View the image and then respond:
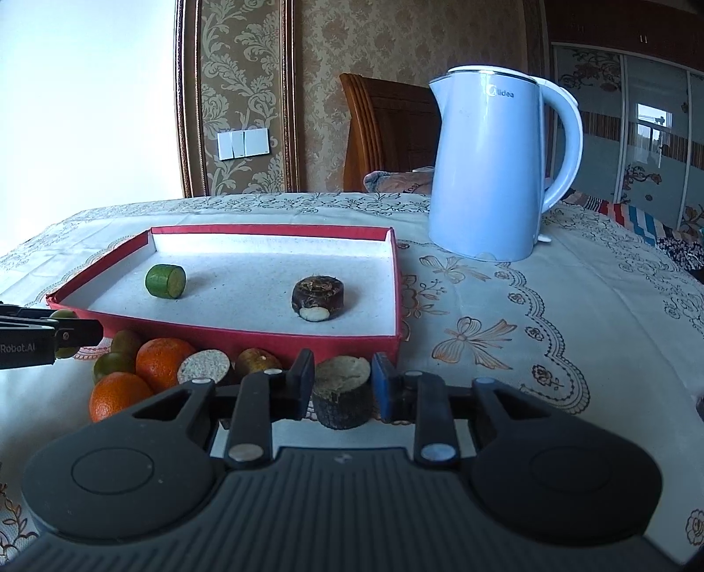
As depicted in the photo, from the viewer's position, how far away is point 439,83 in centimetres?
34.4

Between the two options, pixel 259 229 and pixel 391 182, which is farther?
pixel 391 182

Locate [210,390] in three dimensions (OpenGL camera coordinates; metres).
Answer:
(-0.037, -0.032, -0.084)

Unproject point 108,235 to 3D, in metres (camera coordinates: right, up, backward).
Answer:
(-0.423, 0.078, -0.483)

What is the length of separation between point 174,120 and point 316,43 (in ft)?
2.03

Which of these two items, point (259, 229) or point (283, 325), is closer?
point (283, 325)

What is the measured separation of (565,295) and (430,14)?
173.3 cm

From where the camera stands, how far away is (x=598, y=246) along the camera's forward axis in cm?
41.2

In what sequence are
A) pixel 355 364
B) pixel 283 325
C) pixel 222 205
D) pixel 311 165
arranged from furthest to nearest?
pixel 311 165 → pixel 222 205 → pixel 283 325 → pixel 355 364

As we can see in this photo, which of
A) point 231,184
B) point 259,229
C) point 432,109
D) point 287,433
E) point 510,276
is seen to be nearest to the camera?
point 287,433

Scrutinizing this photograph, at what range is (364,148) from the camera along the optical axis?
3.869 ft

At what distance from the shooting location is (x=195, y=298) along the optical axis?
0.29 meters

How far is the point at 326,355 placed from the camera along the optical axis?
0.20m

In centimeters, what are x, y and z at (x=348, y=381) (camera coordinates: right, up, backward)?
(0.3, -4.4, -13.7)

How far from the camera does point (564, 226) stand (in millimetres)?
489

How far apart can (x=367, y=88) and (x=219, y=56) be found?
60.8 cm

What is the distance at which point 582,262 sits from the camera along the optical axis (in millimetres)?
358

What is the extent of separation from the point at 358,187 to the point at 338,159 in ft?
0.49

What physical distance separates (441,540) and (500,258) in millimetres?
380

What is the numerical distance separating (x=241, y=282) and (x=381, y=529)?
30.0 centimetres

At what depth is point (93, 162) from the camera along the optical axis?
75.3 centimetres

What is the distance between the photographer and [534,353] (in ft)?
0.70
